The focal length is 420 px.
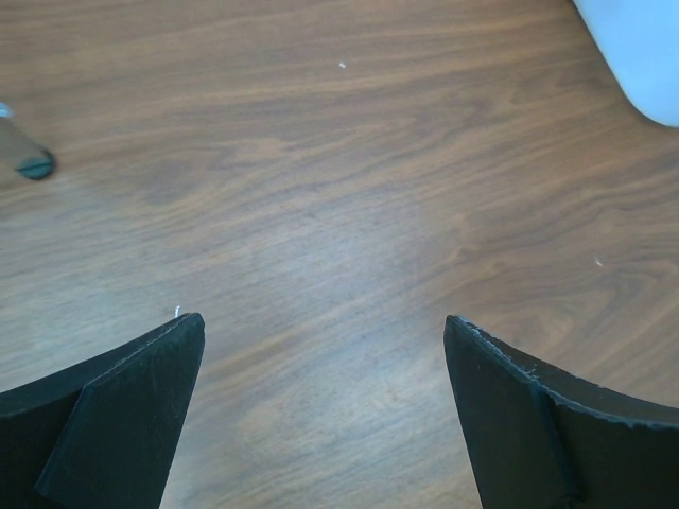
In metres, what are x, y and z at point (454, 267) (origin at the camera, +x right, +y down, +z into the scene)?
(0.087, 0.008, 0.334)

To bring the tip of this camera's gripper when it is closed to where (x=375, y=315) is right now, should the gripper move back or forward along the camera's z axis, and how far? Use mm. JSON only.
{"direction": "forward", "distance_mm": 165}

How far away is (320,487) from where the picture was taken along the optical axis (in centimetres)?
28.6

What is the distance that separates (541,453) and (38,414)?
0.294 ft

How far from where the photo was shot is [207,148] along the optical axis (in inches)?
12.05

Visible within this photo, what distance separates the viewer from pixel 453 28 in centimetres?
37.1

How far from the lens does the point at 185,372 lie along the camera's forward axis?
131mm

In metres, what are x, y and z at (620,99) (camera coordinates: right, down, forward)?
(0.268, -0.156, 0.401)

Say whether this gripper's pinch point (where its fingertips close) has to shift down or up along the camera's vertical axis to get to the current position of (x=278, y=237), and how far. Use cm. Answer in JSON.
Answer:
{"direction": "up", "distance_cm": 4.0}

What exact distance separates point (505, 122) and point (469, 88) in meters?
0.044

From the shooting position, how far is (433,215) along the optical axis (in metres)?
0.337

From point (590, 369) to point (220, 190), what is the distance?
13.19 inches

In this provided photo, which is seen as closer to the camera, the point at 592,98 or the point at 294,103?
the point at 294,103

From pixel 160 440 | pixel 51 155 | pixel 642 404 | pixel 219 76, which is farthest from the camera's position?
pixel 219 76

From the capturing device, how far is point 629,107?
15.82 inches

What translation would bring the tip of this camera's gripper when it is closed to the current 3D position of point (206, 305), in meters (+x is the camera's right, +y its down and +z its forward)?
(-0.090, 0.009, 0.140)

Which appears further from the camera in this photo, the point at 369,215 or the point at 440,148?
the point at 440,148

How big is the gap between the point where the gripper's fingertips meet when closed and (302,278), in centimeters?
16.0

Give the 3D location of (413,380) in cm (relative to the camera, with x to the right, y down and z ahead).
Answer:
(5.1, 9.2, 31.2)

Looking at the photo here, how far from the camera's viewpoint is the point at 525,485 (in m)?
0.084

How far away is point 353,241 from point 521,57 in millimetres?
243

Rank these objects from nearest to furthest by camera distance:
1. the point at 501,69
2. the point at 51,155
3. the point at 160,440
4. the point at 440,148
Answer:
1. the point at 160,440
2. the point at 51,155
3. the point at 440,148
4. the point at 501,69

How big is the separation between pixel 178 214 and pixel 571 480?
11.16 inches

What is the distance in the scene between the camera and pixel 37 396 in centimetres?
7.8

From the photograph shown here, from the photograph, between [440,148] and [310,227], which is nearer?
[310,227]

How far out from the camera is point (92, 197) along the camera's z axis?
0.930 feet

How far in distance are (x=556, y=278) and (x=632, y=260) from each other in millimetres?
86
